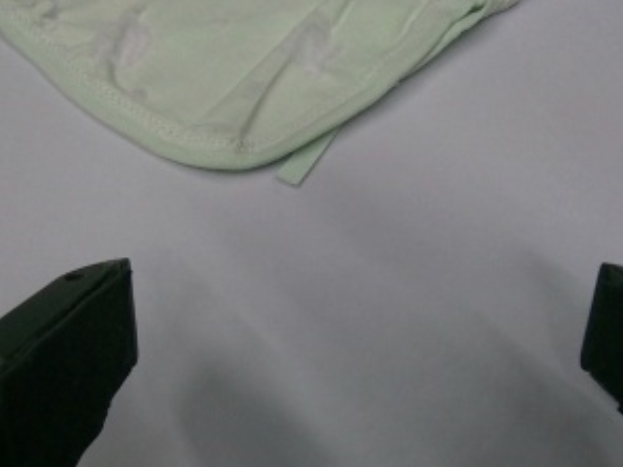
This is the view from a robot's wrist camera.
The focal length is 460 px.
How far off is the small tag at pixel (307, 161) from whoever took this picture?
About 5.3 inches

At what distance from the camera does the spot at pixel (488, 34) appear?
About 6.4 inches

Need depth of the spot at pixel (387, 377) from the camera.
About 4.2 inches

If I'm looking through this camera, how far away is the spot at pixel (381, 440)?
About 3.9 inches

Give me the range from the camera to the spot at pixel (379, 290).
About 4.6 inches

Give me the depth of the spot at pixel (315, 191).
About 5.2 inches

